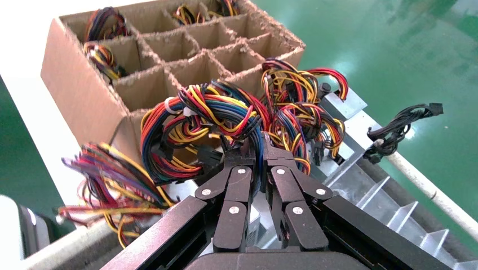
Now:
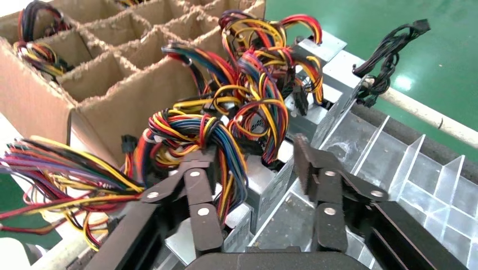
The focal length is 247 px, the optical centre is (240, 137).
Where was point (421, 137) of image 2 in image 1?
[414, 203]
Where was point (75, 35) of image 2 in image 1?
[133, 43]
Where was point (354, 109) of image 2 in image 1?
[360, 161]
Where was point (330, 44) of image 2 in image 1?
[352, 102]
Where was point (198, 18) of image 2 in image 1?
[242, 50]
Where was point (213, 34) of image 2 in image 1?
[254, 71]
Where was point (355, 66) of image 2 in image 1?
[371, 129]
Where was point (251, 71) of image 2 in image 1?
[288, 127]
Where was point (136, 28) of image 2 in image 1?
[184, 44]
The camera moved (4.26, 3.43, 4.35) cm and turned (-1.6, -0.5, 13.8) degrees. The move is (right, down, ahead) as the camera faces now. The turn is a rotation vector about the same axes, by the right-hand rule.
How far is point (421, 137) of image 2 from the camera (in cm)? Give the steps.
Match in image 1: (414, 203)
Lens distortion: small
Without the rotation = (414, 203) rotated by (1.6, 0.5, -13.8) degrees = (426, 153)
Parallax in y = 153 - 137 = 16 px
Pixels from centre = 153 - 137 = 16 px
Depth = (focal length × move down - pixels from centre × move ahead) / parallax = (247 × 3.43 - 16 × 4.35) / 16 = (847.21 - 69.6) / 16 = 777.61 / 16 = 48.6 cm
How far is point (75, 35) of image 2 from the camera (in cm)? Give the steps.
Match in image 1: (133, 43)
Lens distortion: small
Without the rotation = (133, 43) rotated by (1.6, 0.5, -13.8) degrees = (114, 64)
Parallax in x = 114 - 75 = 39 px
Pixels from centre = 114 - 240 = -126 px
Depth = (focal length × move right - pixels from centre × move ahead) / parallax = (247 × 4.26 - (-126) × 4.35) / 39 = (1052.22 - (-548.1)) / 39 = 1600.32 / 39 = 41.0 cm
